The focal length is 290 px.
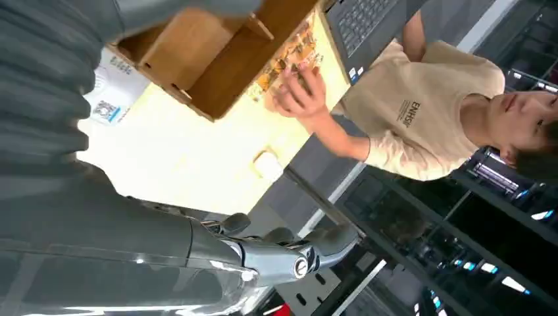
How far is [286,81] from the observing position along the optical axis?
0.519 m

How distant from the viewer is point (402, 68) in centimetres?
80.0

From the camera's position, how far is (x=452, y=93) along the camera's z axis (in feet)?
2.401

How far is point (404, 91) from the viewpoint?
79.6cm

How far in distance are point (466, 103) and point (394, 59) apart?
232mm

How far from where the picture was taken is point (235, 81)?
0.297m

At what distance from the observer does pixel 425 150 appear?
776mm

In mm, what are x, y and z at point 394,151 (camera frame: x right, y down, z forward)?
(309, -22, 764)

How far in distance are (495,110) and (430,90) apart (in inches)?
6.81

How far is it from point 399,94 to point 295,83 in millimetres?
426

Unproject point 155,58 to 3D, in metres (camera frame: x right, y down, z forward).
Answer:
(-0.126, -0.103, 0.287)

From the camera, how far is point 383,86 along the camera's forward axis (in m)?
0.829

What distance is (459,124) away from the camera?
71.7 cm

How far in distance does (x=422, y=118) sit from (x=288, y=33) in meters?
0.615
